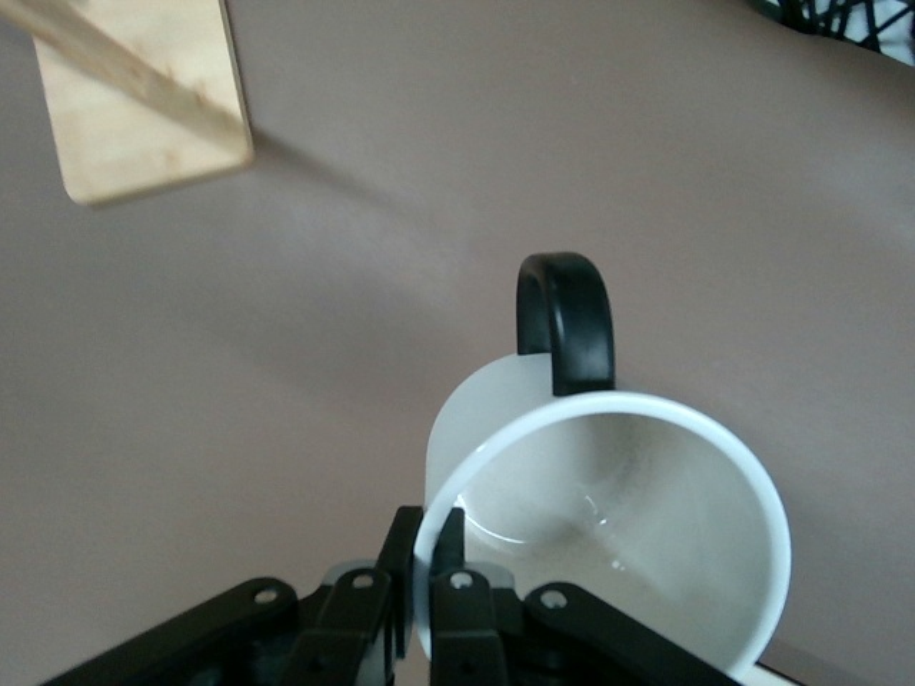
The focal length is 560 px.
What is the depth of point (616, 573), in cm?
18.3
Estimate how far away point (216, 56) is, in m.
0.434
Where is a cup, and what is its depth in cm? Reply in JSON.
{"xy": [621, 493], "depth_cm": 19.6}
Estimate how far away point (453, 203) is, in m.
0.427
